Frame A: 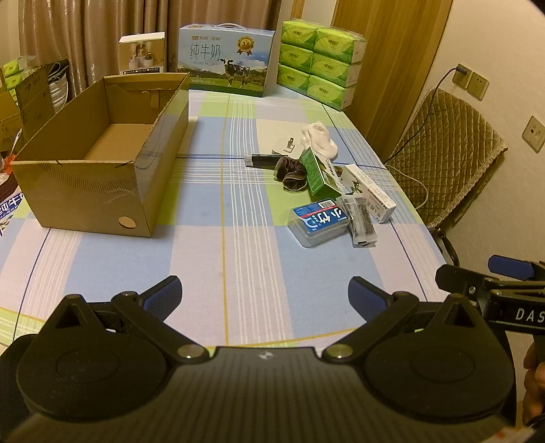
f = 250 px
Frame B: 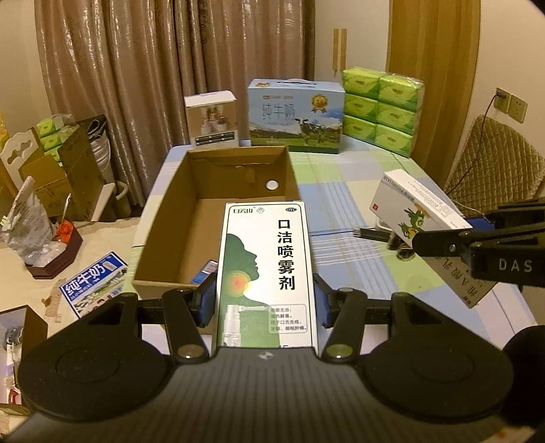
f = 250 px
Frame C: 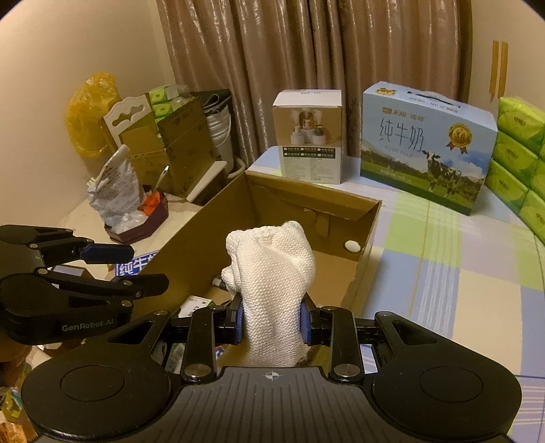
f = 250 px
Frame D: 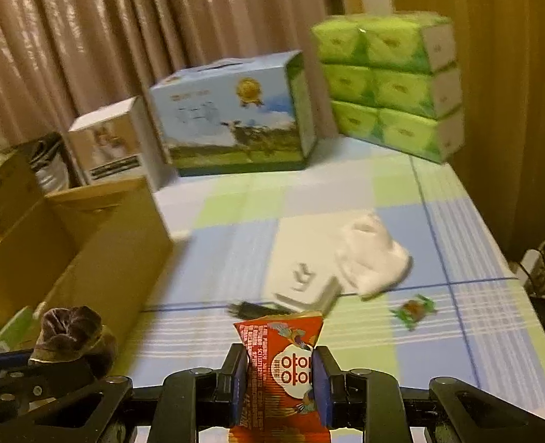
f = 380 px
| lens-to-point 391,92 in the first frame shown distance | 88.7 cm |
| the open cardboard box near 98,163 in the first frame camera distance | 23.0 cm |
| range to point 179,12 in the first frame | 108.6 cm |
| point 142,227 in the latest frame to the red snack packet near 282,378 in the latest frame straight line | 42.1 cm |
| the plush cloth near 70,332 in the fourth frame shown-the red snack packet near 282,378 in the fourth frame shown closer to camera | The red snack packet |
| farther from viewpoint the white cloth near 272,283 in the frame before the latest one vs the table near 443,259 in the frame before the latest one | The table |
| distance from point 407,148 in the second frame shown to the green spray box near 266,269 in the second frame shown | 78.2 cm |
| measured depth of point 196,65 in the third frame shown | 142.7 cm |
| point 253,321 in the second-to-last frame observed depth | 11.5 cm |
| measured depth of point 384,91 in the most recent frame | 65.1 cm |
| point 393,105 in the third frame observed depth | 39.4 cm |
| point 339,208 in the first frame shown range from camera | 38.9 cm |
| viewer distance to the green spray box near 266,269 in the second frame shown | 14.2 cm |
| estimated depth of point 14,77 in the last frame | 155.4 cm |
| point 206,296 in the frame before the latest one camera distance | 38.5 cm |
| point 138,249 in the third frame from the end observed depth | 47.2 cm |
